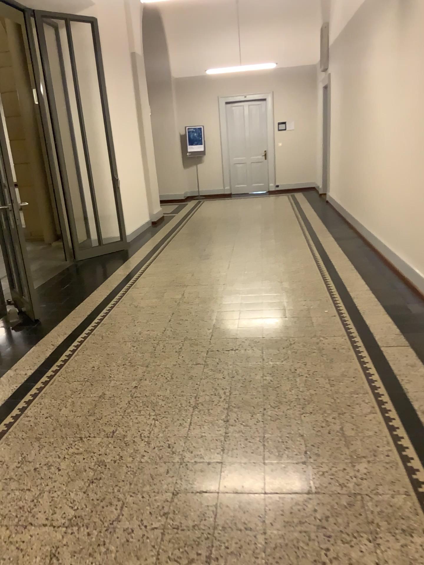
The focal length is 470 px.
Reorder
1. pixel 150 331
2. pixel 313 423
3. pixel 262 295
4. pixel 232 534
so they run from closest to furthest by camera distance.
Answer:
1. pixel 232 534
2. pixel 313 423
3. pixel 150 331
4. pixel 262 295

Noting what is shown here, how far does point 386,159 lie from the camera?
4.95m

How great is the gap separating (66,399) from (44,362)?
62 centimetres

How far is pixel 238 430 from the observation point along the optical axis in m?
2.46

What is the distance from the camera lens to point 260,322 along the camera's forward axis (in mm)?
3844

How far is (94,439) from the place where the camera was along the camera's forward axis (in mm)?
2475

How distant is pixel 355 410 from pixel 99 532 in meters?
1.42

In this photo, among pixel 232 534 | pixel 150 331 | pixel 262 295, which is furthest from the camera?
pixel 262 295

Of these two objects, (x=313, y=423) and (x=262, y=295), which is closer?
(x=313, y=423)

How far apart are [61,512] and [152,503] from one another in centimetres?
39

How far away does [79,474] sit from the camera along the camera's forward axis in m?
2.21

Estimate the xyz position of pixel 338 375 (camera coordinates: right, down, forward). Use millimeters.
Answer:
(793, 619, 2934)

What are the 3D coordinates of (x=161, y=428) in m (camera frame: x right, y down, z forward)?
(-0.27, 0.82, 2.53)

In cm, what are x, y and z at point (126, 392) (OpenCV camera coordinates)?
(-53, 73, 292)

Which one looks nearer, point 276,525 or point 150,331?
point 276,525

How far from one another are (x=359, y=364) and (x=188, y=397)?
1138 millimetres

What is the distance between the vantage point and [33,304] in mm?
4645

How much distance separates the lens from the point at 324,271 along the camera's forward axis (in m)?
4.98

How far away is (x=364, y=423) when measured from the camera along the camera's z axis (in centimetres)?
241

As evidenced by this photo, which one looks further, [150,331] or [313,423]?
[150,331]

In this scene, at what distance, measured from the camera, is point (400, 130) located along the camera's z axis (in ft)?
14.9

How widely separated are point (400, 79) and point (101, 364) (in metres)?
3.77

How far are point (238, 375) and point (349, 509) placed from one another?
1.24 m
